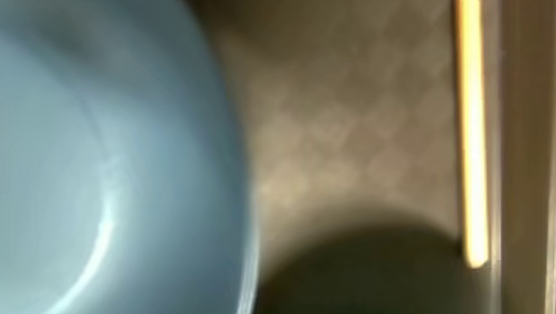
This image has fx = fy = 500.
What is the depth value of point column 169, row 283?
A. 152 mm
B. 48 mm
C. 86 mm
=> A
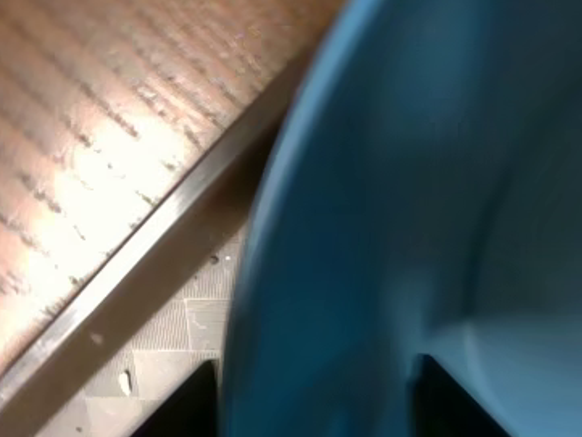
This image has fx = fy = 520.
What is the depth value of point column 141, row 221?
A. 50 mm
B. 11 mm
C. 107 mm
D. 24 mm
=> C
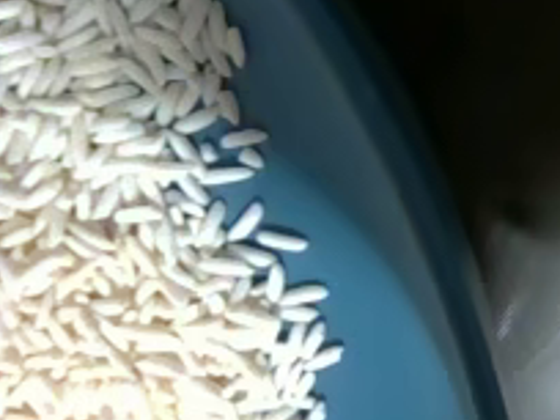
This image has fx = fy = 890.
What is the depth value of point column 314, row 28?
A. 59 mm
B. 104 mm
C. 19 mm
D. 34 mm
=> B
